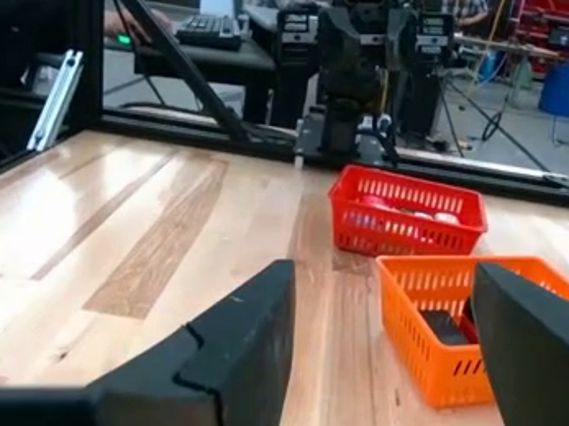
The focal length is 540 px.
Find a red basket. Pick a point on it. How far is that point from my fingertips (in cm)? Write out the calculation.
Where the fingertips would meet: at (387, 284), depth ≈ 10.9 cm
Red basket: at (376, 231), depth ≈ 51.6 cm
Forward = object depth − fingertip depth = 51.6 − 10.9 = 40.7 cm
Right of the fingertips ≈ 2.9 cm
Down from the fingertips ≈ 1.9 cm
Distance = √(forward² + right² + down²) = √(40.7² + 2.9² + 1.9²) = 40.8 cm
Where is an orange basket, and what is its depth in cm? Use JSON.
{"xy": [427, 282], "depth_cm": 42.3}
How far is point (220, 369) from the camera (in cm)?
6.3
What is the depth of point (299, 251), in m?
0.519
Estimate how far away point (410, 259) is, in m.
0.413
